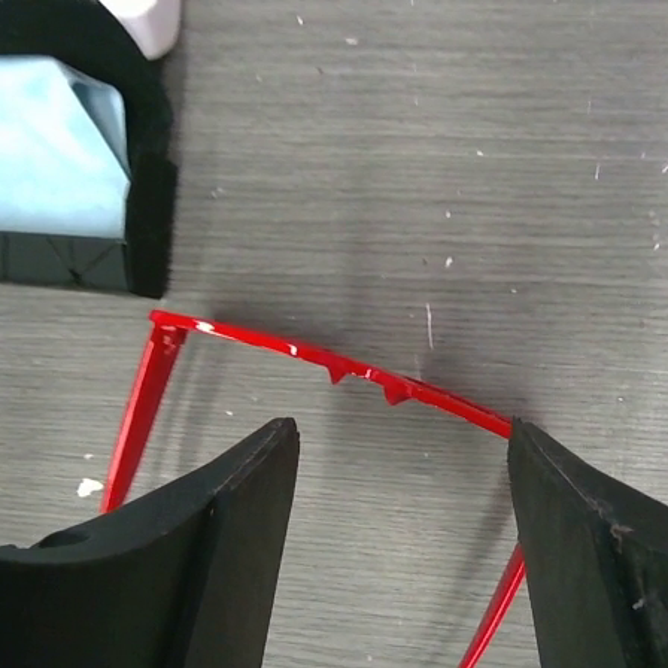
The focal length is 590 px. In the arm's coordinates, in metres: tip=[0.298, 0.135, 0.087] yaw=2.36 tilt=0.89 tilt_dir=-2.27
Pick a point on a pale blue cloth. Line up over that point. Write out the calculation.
Pale blue cloth: at (32, 130)
Where the gripper would land: (423, 413)
Error right in the image ≈ -0.143 m
Error up in the image ≈ 0.104 m
Image right, in the arm's axes = (cos(yaw), sin(yaw)) = (cos(2.36), sin(2.36)) = (-0.710, 0.704)
Image up, in the arm's axes = (-sin(yaw), cos(yaw)) = (-0.704, -0.710)
Move = error right × image right + error up × image up = -0.143 × (-0.710, 0.704) + 0.104 × (-0.704, -0.710) = (0.028, -0.175) m
New position = tip + move = (0.298, 0.135) + (0.028, -0.175) = (0.326, -0.040) m
Length of the move = √(0.028² + (-0.175)²) = 0.177 m
Already lined up (within 0.02 m)? 0.177 ≥ 0.02, so no
